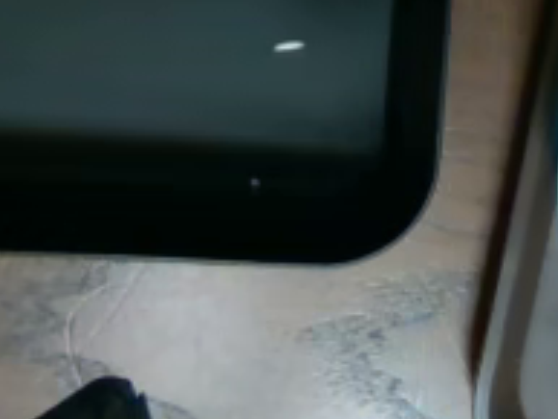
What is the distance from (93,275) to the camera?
26.6 centimetres

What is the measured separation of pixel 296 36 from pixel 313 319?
0.078 m

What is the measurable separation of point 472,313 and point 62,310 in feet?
0.362

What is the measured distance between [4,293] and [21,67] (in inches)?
2.39

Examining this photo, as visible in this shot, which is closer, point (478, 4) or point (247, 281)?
point (478, 4)

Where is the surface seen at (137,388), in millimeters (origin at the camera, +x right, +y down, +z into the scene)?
(-37, 48, 274)

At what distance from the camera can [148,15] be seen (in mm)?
243

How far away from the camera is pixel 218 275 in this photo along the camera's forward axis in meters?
0.265

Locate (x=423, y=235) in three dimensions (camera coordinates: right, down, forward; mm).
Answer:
(40, 7, 258)

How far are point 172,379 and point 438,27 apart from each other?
12.1cm

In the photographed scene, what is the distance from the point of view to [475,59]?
244 mm

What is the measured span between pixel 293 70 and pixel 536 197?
0.240 ft

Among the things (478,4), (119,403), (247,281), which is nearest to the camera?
(119,403)

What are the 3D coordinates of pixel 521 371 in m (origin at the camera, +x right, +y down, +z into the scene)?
(0.068, 0.046, 0.264)

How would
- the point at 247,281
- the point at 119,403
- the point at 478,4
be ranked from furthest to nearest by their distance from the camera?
the point at 247,281 → the point at 478,4 → the point at 119,403

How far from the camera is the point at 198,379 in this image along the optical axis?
10.73 inches

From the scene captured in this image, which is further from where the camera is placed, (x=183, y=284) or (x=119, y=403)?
(x=183, y=284)

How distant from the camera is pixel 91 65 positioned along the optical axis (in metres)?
0.247

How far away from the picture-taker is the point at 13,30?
0.246 metres

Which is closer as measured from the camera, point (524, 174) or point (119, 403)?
point (119, 403)

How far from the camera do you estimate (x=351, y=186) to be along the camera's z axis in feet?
0.825

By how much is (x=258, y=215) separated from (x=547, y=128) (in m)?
0.079

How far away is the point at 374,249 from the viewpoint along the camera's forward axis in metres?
0.217
